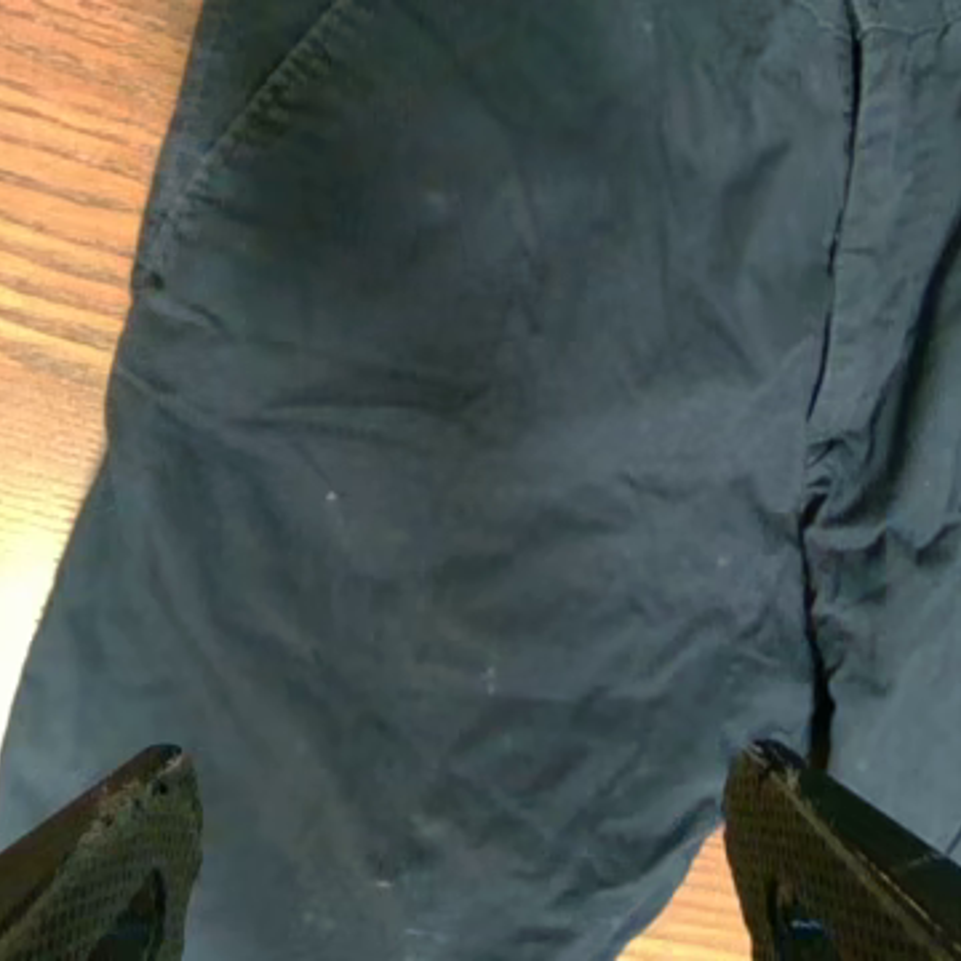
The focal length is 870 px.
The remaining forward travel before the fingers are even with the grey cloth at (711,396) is 23.8 centimeters.
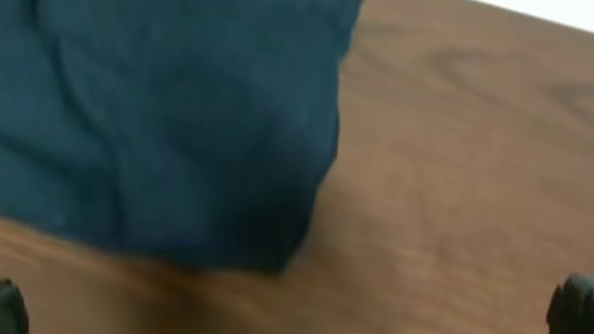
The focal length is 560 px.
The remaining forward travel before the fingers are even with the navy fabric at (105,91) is 24.4 centimeters.
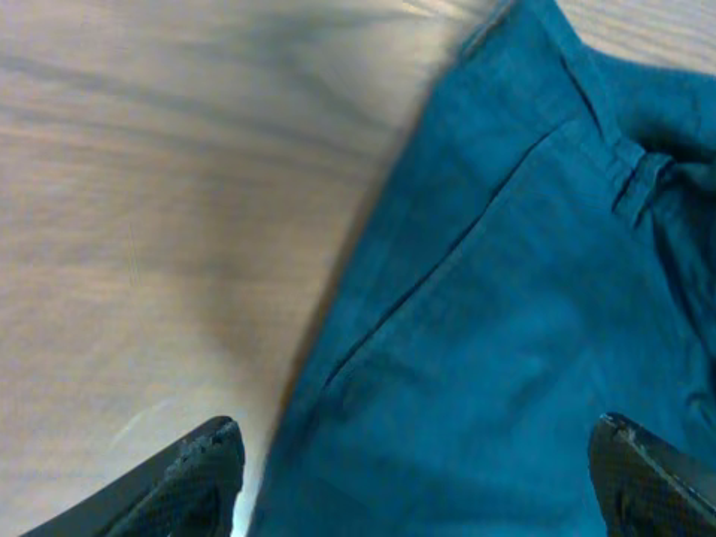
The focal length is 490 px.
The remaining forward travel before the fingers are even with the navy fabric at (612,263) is 16.4 centimeters.
